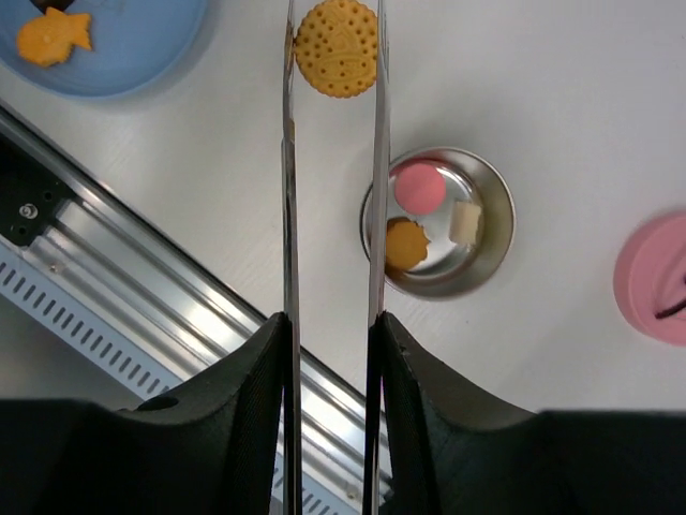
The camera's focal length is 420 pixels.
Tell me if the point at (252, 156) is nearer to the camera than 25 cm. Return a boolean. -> False
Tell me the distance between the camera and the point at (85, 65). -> That's 35.3 cm.
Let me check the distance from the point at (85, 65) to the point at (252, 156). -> It's about 15.9 cm.
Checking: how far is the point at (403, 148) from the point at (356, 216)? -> I'd say 7.2 cm.
